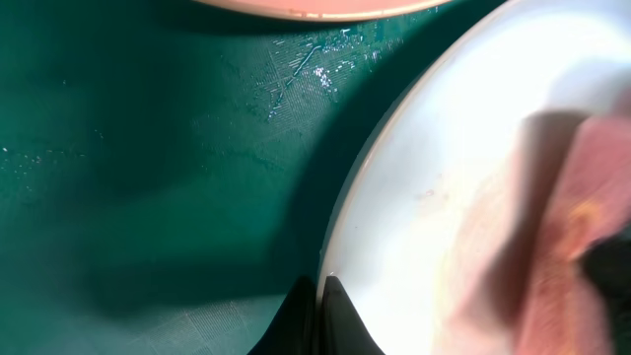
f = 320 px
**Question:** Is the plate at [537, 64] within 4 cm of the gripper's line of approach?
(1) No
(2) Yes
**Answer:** 1

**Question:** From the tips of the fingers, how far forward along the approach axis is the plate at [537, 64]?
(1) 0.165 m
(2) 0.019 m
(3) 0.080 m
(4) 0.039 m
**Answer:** 4

